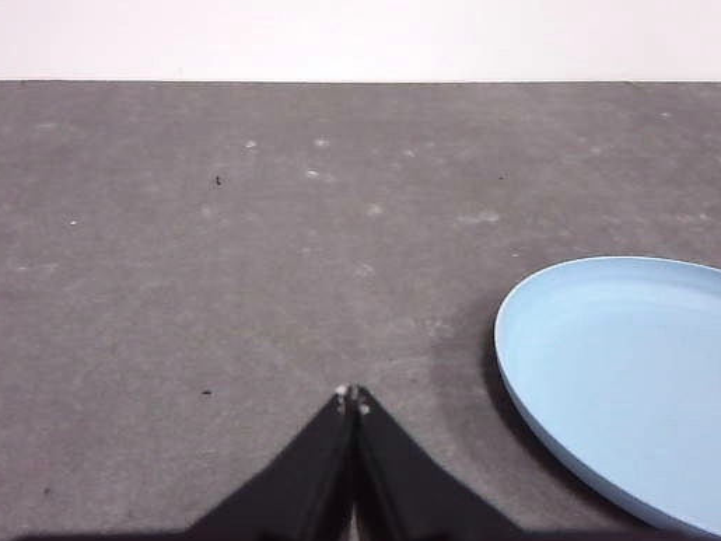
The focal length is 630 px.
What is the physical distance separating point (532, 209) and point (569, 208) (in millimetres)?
31

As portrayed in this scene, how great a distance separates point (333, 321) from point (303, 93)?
17.27 inches

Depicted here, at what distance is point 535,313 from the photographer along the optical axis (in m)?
0.351

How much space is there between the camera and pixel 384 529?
8.8cm

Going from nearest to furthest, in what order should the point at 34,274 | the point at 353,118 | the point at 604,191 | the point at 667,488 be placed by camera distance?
1. the point at 667,488
2. the point at 34,274
3. the point at 604,191
4. the point at 353,118

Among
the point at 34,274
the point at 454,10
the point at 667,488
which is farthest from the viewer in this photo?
the point at 454,10

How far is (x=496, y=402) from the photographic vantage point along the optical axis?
1.014 ft

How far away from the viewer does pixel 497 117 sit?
2.258ft

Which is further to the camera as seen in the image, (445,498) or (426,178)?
(426,178)

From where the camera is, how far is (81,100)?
664mm

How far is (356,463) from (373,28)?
713 millimetres

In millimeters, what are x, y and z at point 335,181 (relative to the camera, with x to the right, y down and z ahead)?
(-21, -73, 525)

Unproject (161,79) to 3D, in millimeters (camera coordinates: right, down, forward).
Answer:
(-230, -221, 740)

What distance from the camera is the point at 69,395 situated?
0.296 meters

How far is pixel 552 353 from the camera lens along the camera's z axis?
335 millimetres

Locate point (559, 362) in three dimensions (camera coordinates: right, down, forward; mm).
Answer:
(103, 48, 330)

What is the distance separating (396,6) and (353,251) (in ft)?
1.412

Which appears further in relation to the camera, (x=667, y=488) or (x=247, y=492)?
(x=667, y=488)

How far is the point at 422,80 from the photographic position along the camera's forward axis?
0.791 metres

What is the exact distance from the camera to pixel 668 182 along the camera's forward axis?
0.561 meters

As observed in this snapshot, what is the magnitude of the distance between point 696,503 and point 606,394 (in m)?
0.065

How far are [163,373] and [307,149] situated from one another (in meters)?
0.319

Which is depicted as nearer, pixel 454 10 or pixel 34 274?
pixel 34 274
